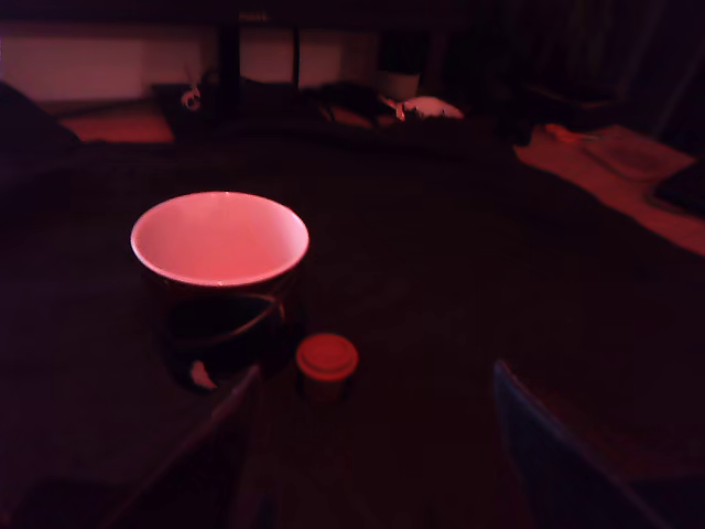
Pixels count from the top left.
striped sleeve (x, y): No striped sleeve in view
closest between the spot at pixel (290, 313) and the spot at pixel (75, 89): The spot at pixel (290, 313)
closer one (the spot at pixel (360, 97), the dark cloth at (442, 277)): The dark cloth at (442, 277)
